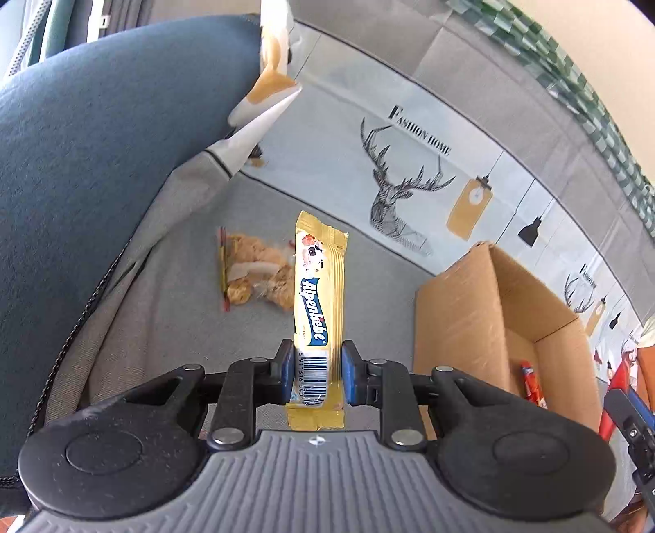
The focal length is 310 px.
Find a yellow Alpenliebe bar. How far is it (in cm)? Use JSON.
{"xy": [315, 408], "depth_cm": 13.7}
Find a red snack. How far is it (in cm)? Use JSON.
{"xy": [533, 389], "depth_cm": 34.4}
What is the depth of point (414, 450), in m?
0.06
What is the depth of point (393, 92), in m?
0.43
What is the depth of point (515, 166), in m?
0.47
